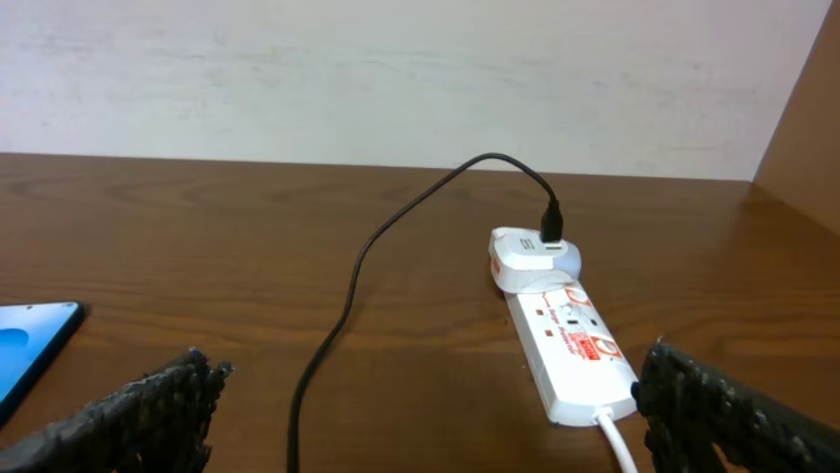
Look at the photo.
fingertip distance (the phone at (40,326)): 0.35 metres
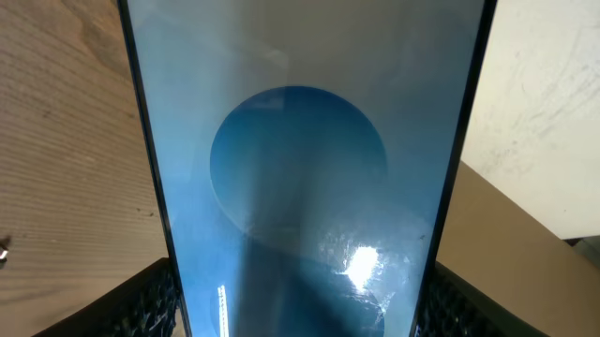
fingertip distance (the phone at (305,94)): 0.06 metres
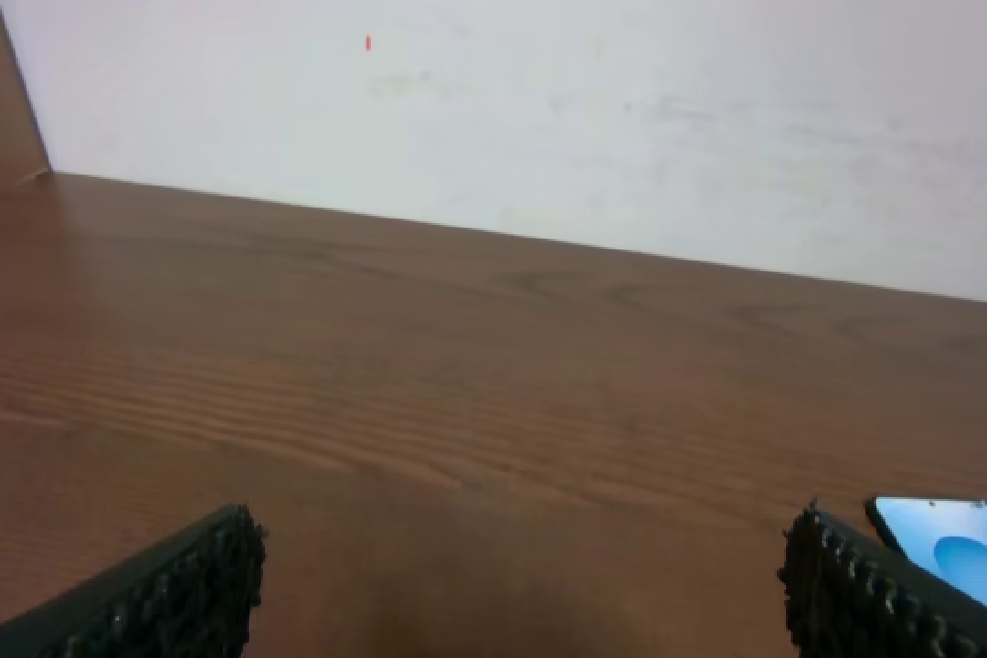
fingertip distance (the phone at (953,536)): 0.33 metres
